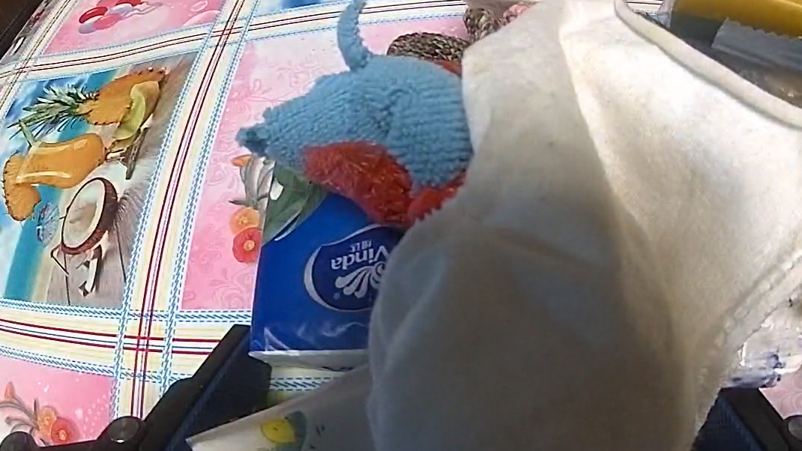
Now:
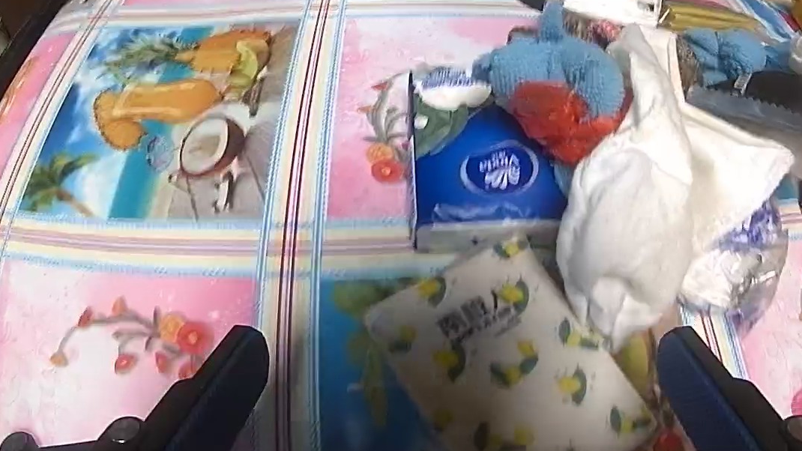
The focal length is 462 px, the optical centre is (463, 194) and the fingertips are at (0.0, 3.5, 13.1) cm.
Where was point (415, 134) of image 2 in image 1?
[269, 207]
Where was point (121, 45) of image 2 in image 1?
[35, 99]
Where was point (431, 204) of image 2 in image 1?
[263, 318]
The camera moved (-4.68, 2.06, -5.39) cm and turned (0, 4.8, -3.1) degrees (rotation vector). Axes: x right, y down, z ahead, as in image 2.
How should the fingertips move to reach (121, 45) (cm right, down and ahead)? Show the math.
In image 1: (35, 99)
Lens distortion: too large to triangulate
Depth ~ 19.6 cm
Right of the camera ~ -19.1 cm
Down from the camera ~ -8.3 cm
Offset = (right, down, depth) - fingertips = (-19.1, -8.3, 19.6) - (0.0, 3.5, 13.1) = (-19.1, -11.8, 6.5) cm
If I closed now, would that point be between the fingertips? no
